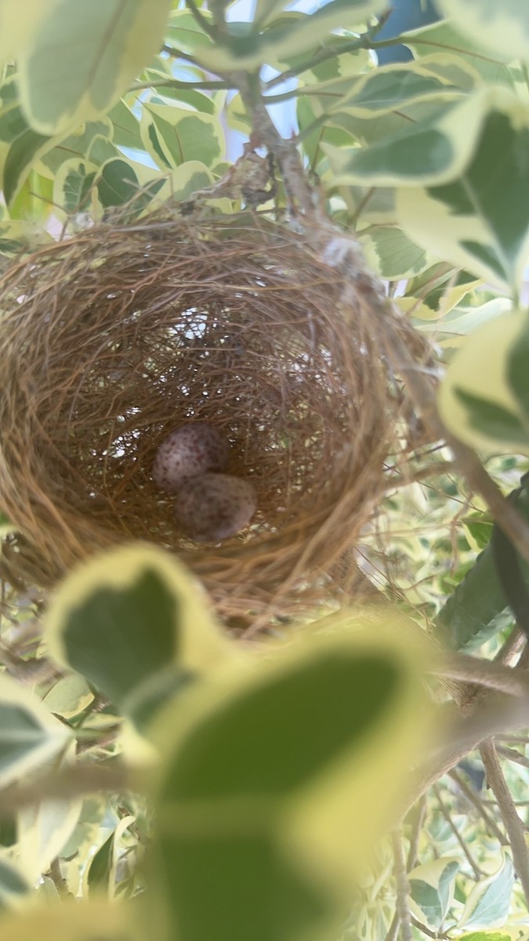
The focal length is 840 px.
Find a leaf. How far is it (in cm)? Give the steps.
Pixel: (134, 626)
Endpoints: (52, 599), (230, 655)
Size in pixels = √((230 − 52)² + (655 − 599)²) = 187 px
Real size ≈ 3.5 cm
Distance = focal length × real size ÷ size in pixels = 840 × 3.5 ÷ 187 = 15.7 cm
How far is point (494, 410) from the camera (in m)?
0.171
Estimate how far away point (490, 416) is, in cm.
17.1
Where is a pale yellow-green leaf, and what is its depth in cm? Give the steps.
Pixel: (340, 785)
Endpoints: (298, 866), (354, 612)
Size in pixels = √((354 − 298)² + (866 − 612)²) = 260 px
Real size ≈ 3.4 cm
Distance = focal length × real size ÷ size in pixels = 840 × 3.4 ÷ 260 = 11.0 cm
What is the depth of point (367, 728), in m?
0.112
